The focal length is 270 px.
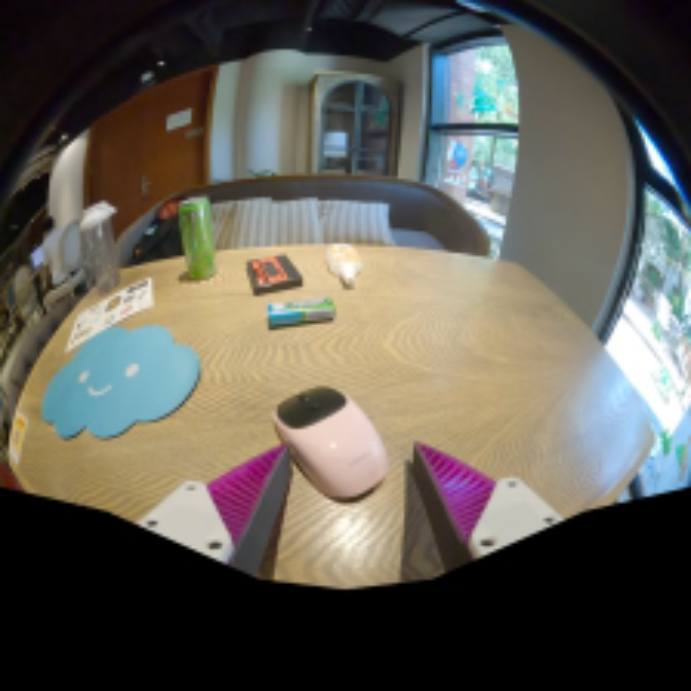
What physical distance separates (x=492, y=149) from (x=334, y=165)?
4.776 feet

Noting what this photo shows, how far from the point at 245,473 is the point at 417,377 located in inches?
7.96

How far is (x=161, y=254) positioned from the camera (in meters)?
0.995

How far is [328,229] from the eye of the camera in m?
1.127

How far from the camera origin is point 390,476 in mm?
188

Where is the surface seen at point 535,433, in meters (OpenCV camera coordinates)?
(0.193, 0.090, 0.213)

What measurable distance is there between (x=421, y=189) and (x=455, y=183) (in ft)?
2.200

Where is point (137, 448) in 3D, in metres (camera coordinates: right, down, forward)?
(-0.194, 0.097, 0.178)

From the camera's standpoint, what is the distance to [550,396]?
0.251 meters

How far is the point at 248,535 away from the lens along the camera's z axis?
2.89 inches

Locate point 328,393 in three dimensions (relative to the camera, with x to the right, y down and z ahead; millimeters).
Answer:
(-14, 40, 221)

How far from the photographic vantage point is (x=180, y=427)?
20.6cm

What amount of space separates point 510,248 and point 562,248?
341 mm

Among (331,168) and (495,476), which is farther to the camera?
(331,168)

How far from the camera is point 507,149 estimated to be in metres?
1.026

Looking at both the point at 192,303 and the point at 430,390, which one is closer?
the point at 430,390

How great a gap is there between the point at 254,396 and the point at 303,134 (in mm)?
2899

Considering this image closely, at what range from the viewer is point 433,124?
1.571 m

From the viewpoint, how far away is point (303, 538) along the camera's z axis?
147mm

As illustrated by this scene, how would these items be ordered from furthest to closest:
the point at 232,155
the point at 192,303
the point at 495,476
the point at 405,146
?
the point at 232,155 > the point at 405,146 > the point at 192,303 > the point at 495,476

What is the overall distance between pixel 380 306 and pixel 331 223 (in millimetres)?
925

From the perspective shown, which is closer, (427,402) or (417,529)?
(417,529)

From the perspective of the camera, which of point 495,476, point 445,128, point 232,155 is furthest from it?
point 232,155
